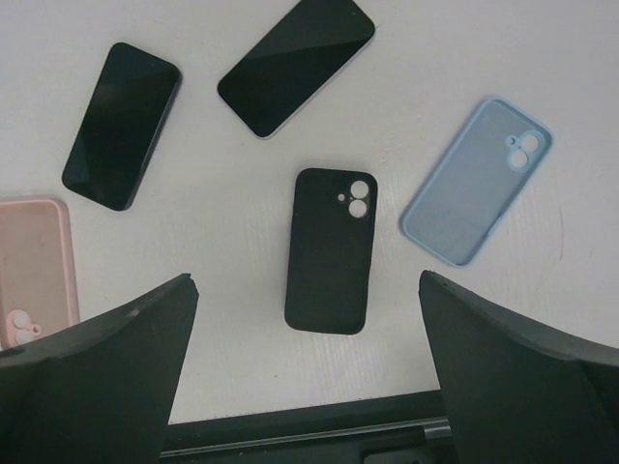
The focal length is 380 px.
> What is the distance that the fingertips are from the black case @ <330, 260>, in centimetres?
Around 20.0 centimeters, I'd say.
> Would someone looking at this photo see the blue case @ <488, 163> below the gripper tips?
No.
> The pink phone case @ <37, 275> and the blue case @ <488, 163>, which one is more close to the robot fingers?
My pick is the blue case.
